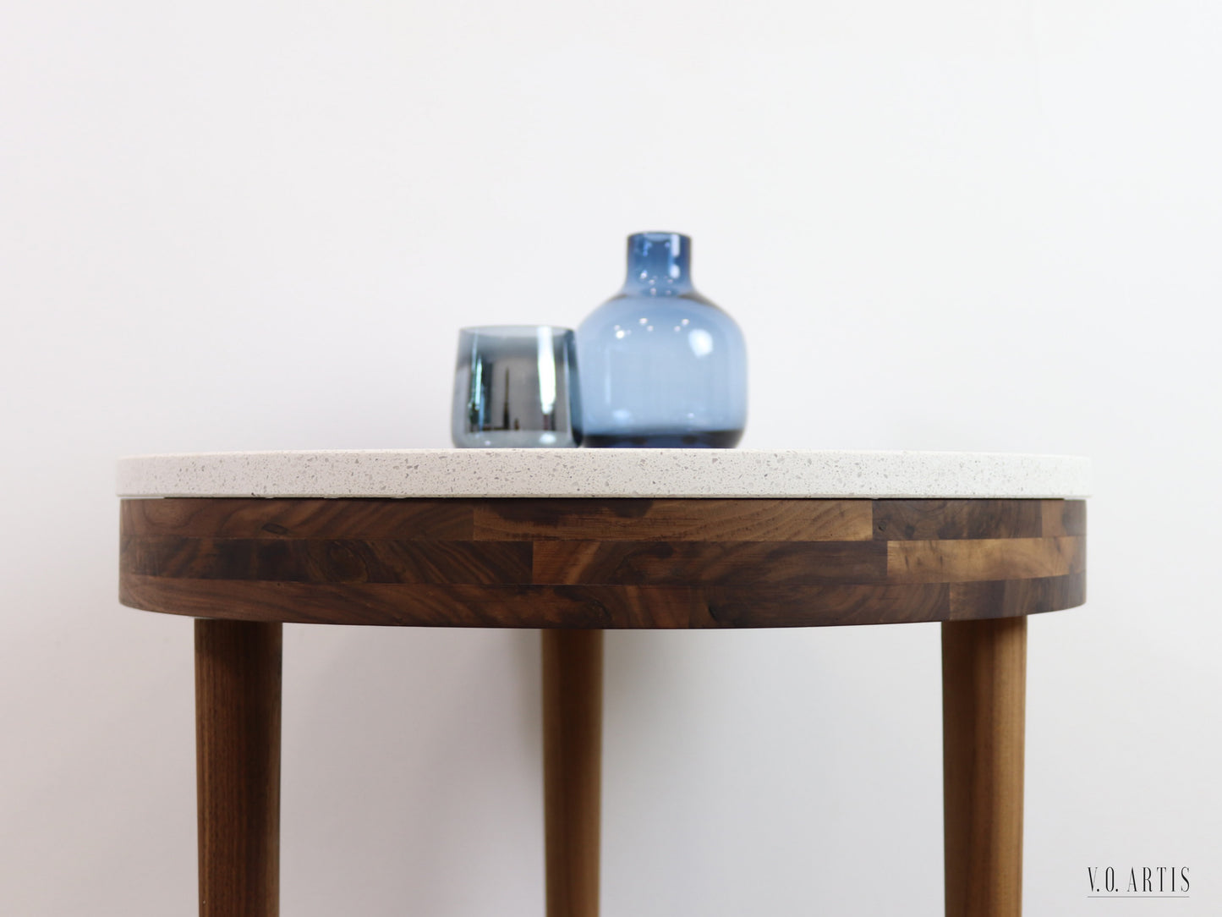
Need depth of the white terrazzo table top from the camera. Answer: 92.3 cm
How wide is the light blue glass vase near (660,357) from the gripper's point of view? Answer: 12.3 cm
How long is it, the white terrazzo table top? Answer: 54.0 cm
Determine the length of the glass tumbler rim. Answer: 8.1 cm
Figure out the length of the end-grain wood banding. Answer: 53.8 cm
